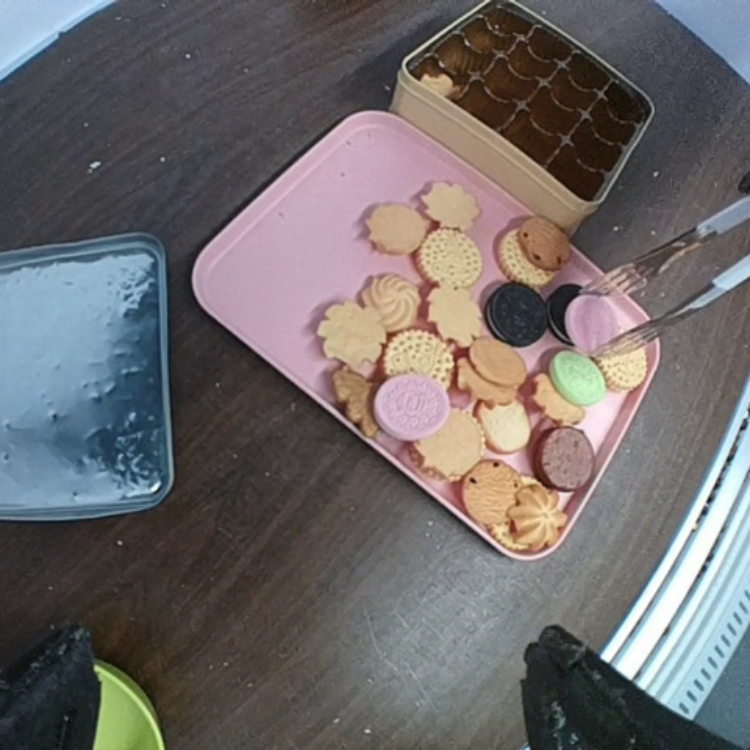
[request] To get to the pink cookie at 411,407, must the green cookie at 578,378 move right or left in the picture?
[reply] left
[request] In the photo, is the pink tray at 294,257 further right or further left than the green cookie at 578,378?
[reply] left
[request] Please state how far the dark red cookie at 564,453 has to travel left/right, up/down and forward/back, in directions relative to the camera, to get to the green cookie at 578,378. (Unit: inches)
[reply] right by 0.7 inches, up by 1.9 inches and forward by 0.5 inches
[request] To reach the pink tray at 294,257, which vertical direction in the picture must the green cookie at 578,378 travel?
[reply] up
